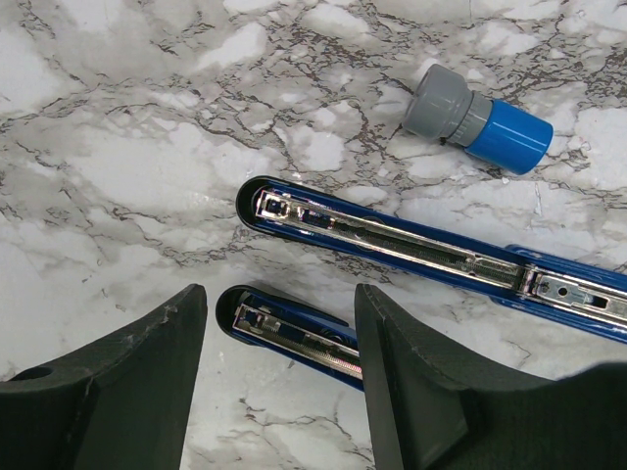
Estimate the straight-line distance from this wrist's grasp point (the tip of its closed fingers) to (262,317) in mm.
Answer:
64

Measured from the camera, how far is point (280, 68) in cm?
22.6

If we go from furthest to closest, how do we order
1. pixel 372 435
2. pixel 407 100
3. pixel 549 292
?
1. pixel 407 100
2. pixel 549 292
3. pixel 372 435

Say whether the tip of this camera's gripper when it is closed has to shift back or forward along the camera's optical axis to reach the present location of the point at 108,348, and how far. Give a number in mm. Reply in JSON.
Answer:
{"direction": "back", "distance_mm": 61}

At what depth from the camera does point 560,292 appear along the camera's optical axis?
199 millimetres

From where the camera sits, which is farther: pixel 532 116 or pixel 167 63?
pixel 167 63

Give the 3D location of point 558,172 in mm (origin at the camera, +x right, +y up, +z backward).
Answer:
(127, 32, -221)

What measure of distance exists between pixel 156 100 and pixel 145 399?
0.187 metres

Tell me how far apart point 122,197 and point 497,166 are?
203 mm

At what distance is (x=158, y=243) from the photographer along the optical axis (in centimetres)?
23.5

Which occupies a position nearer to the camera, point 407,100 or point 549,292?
point 549,292

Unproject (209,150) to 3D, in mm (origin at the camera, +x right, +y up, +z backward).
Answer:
(-57, 46, -230)

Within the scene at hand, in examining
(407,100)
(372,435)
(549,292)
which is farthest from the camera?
(407,100)

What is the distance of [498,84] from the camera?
8.69 inches

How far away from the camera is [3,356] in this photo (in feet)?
0.798

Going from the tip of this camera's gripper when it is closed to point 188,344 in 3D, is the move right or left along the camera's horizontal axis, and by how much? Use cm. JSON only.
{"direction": "left", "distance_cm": 2.5}

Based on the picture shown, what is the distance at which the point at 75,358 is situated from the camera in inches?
3.22

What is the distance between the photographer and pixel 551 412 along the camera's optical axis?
42mm

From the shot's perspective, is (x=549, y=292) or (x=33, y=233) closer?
(x=549, y=292)

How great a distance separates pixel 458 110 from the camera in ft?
0.634

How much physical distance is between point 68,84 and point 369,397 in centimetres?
23.0

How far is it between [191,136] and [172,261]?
0.070 m

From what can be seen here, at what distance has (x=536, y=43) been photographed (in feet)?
0.718

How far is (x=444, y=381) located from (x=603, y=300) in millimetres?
175

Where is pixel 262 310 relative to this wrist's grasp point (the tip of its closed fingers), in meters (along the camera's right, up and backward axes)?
(-0.014, -0.017, -0.059)

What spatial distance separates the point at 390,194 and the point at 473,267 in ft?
0.185

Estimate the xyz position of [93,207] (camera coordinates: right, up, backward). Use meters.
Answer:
(-0.124, 0.016, -0.235)
